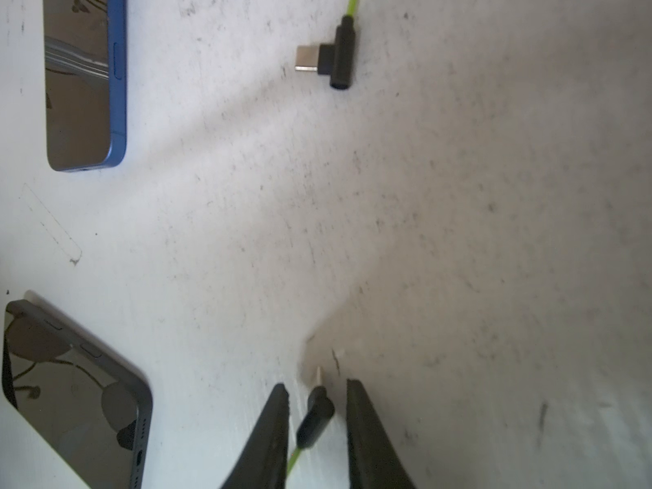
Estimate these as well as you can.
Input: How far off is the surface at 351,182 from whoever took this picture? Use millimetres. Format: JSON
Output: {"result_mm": 99}
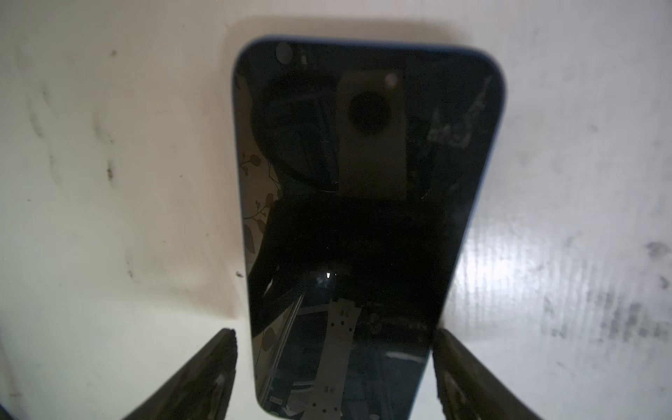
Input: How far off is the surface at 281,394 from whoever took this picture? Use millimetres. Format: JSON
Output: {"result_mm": 109}
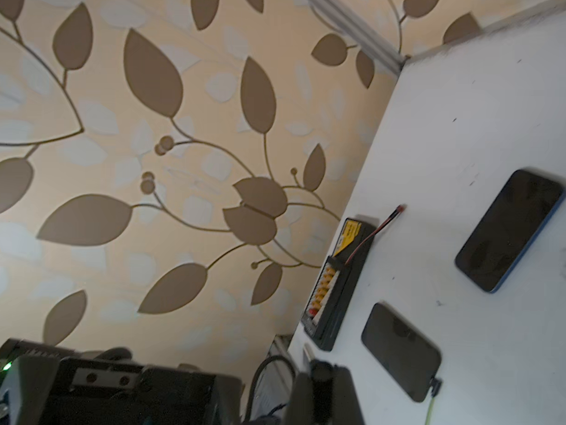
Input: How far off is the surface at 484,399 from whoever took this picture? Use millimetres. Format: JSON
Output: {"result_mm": 324}
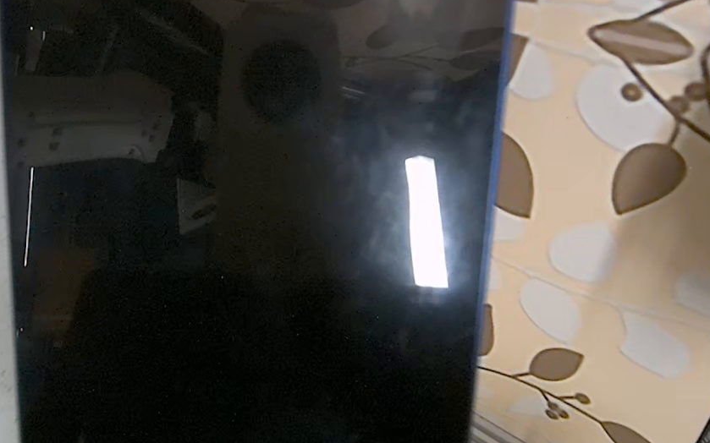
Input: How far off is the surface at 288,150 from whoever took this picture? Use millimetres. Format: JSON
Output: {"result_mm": 80}
